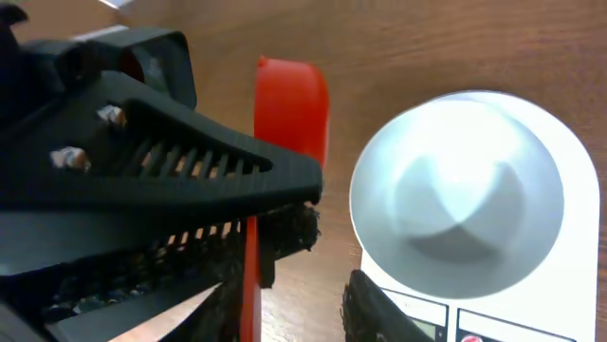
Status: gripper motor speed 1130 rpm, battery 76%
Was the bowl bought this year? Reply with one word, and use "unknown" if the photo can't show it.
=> Unknown
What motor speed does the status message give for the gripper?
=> The gripper motor speed is given as 1130 rpm.
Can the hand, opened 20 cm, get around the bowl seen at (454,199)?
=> Yes.
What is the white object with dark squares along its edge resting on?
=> A brown wooden surface
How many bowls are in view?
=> Just one
